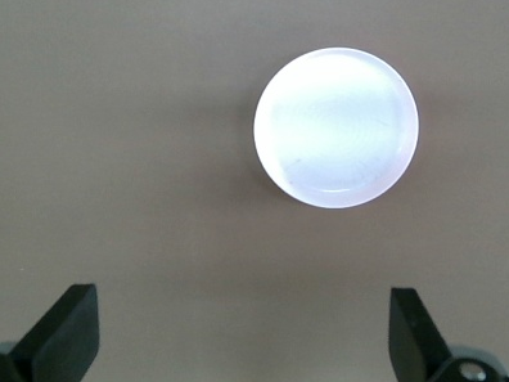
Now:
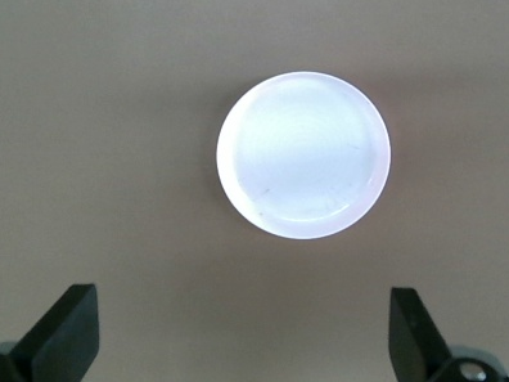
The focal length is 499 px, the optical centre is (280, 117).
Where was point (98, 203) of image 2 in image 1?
[135, 165]
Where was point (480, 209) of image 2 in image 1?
[498, 189]
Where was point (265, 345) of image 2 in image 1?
[285, 310]
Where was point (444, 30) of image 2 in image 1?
[474, 16]
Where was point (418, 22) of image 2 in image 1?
[451, 8]
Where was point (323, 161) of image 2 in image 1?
[353, 135]
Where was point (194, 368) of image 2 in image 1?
[216, 330]
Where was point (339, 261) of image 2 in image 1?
[362, 233]
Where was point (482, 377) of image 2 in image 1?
on the gripper
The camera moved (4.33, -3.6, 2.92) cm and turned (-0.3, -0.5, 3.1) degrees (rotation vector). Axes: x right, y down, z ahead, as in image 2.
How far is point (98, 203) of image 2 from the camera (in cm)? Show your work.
In image 1: (135, 165)
Lens distortion: small
With the camera's turn undone = (135, 165) rotated by (0.3, 0.5, -3.1) degrees = (143, 170)
Shift in x = 143 - 98 = 45 px
Pixels from centre = 143 - 280 = -137 px
Depth = (focal length * move right - pixels from centre * move ahead) / shift = (499 * 4.33 - (-137) * 2.92) / 45 = (2160.67 - (-400.04)) / 45 = 2560.71 / 45 = 56.9 cm
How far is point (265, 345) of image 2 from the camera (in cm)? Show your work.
In image 1: (285, 310)
Lens distortion: small
With the camera's turn undone = (285, 310) rotated by (0.3, 0.5, -3.1) degrees = (300, 306)
Shift in y = 306 - 345 = -39 px
Pixels from centre = 306 - 117 = 189 px
Depth = (focal length * move down - pixels from centre * move ahead) / shift = (499 * (-3.6) - 189 * 2.92) / (-39) = (-1796.4 - 551.88) / (-39) = -2348.28 / (-39) = 60.2 cm
